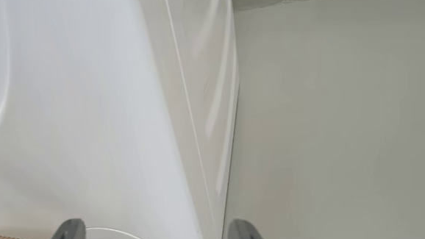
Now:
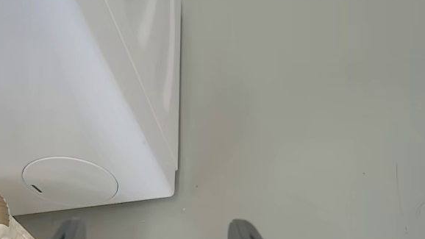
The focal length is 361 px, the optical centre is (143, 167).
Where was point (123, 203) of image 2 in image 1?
out of view
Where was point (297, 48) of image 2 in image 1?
[351, 148]
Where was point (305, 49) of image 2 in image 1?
[359, 151]
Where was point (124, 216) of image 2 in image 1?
out of view
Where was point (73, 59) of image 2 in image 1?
[153, 150]
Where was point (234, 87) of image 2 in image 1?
[285, 176]
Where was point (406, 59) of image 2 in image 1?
out of view
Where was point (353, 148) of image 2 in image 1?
out of view
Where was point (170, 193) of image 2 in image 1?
out of view
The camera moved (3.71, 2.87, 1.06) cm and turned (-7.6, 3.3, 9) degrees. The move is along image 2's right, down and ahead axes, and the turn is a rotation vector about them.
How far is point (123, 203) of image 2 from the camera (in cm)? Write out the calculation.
Same point in image 1: out of view, so can't triangulate
Estimated depth ≈ 46.4 cm
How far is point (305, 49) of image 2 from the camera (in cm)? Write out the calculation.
Same point in image 1: (359, 151)
Lens distortion: small
Corrected for the turn = (359, 151) rotated by (7.6, -3.3, -9) degrees = (327, 72)
Shift in y = 72 - 49 = 23 px
Pixels from centre = 72 - 167 = -95 px
Depth = (focal length * move down - pixels from centre * move ahead) / shift = (361 * 2.87 - (-95) * 1.06) / 23 = (1036.07 - (-100.7)) / 23 = 1136.77 / 23 = 49.4 cm
